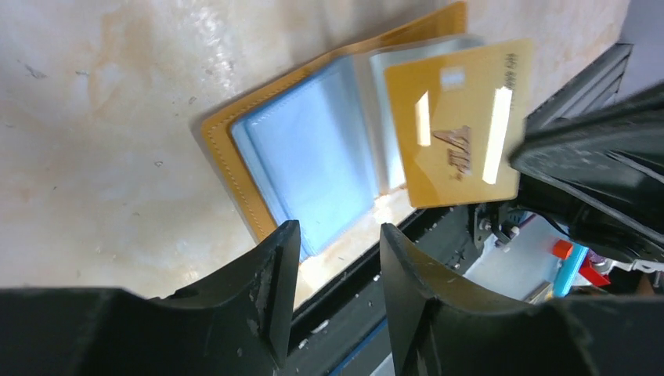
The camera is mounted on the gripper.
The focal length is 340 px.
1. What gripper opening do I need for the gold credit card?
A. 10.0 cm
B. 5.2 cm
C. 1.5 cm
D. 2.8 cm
B
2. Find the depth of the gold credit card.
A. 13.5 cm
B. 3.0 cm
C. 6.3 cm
A
